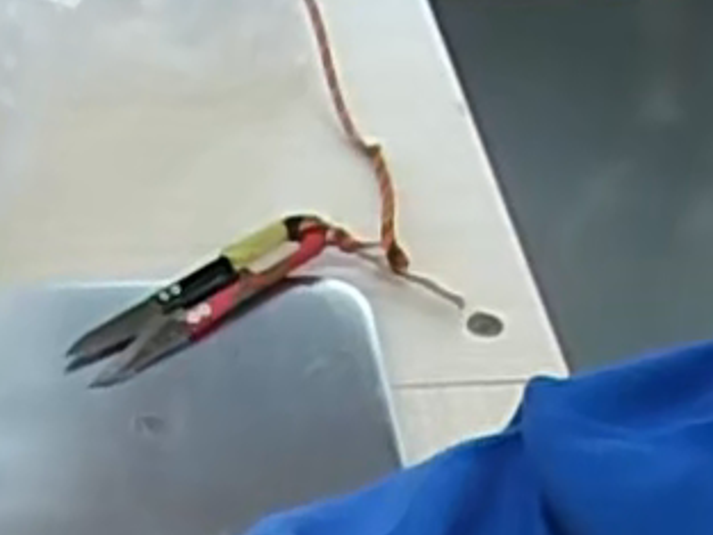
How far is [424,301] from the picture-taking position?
1.674 ft

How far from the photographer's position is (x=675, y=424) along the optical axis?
332 millimetres

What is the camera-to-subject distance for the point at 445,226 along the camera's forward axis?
1.784 ft

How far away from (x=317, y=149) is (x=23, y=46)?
0.16m

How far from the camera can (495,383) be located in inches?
19.09

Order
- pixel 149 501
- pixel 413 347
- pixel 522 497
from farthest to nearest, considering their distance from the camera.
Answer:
pixel 413 347 > pixel 149 501 > pixel 522 497

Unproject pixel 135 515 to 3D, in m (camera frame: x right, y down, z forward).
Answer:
(-0.065, 0.073, 0.424)

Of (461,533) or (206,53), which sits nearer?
(461,533)

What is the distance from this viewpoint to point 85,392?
17.83 inches

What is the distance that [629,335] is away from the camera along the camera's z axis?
1.91 meters

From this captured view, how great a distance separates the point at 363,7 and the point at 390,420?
0.828ft

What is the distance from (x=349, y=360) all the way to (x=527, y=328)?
6.6cm

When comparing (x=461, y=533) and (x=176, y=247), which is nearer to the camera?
(x=461, y=533)

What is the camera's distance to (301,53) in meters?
0.61

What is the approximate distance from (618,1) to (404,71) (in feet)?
5.75

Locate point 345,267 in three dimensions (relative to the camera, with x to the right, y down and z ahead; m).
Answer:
(-0.004, 0.000, 0.512)

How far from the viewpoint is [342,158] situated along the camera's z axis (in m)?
0.57

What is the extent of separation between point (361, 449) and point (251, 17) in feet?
0.77

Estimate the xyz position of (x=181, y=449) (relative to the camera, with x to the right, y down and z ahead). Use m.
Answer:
(-0.053, 0.055, 0.440)

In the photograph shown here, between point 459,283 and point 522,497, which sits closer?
point 522,497

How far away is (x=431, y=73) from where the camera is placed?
628 mm

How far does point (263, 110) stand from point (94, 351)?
0.532ft

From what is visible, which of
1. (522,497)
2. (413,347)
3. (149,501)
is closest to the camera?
(522,497)
